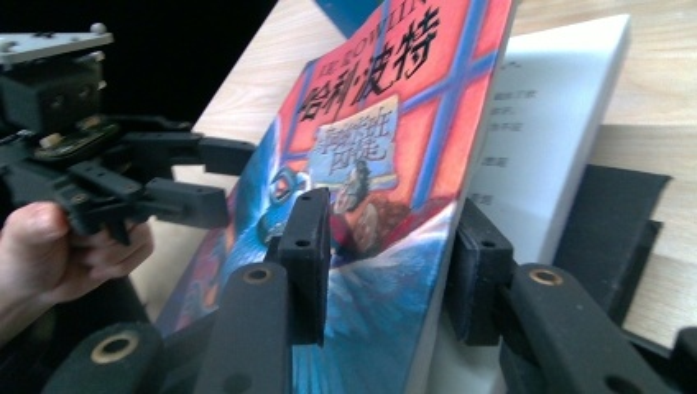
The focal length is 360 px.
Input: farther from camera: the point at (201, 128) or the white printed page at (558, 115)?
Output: The point at (201, 128) is more distant.
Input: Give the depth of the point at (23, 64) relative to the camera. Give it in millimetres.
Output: Depth: 192 millimetres.
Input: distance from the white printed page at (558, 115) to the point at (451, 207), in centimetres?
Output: Somewhere around 6.7 centimetres.
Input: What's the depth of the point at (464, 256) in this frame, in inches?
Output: It's roughly 3.0 inches from the lens.
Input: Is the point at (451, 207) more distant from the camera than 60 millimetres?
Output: yes
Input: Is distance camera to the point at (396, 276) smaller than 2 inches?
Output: no
